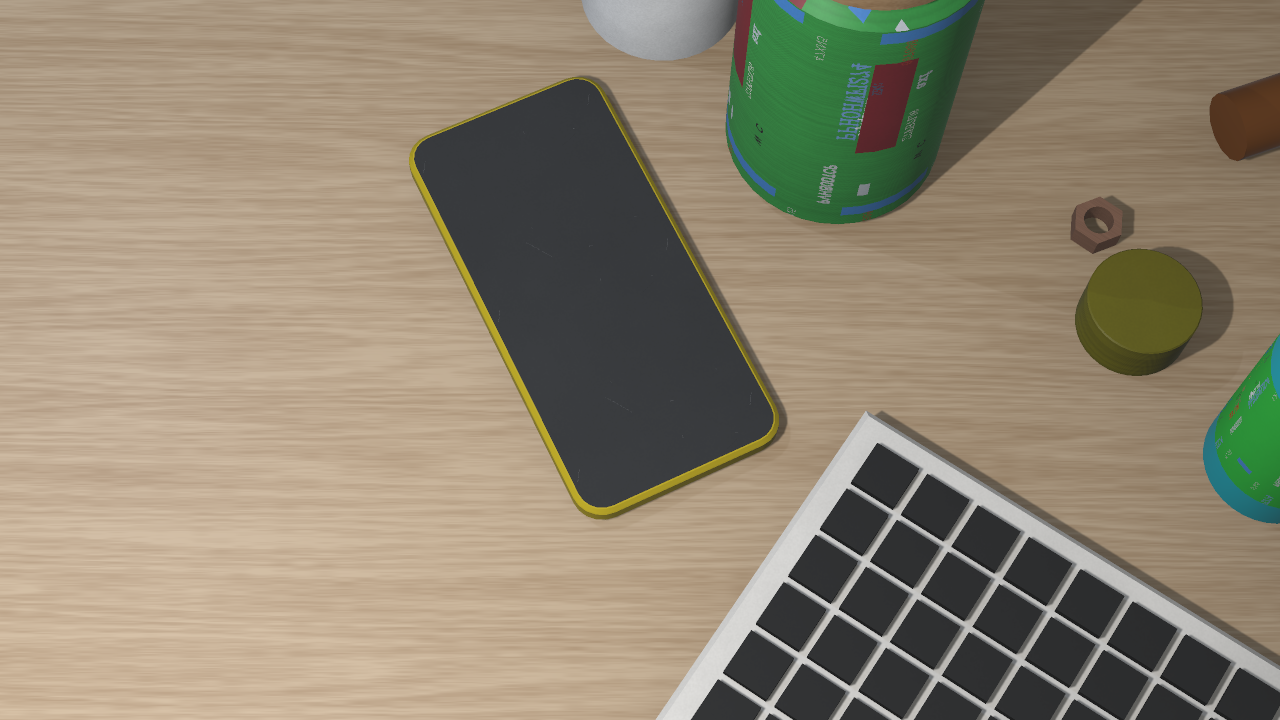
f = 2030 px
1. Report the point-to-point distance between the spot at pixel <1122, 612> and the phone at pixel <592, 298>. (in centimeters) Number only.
20.3
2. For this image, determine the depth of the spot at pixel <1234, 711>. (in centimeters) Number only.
62.8
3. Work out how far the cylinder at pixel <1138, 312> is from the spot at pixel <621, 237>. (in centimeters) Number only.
17.6
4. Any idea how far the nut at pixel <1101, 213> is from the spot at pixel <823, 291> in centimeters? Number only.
10.2
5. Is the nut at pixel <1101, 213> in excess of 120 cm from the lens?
No.
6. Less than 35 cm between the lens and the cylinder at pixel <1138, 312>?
No.
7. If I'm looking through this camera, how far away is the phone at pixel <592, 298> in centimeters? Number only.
68.9
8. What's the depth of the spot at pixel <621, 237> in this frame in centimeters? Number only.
69.8
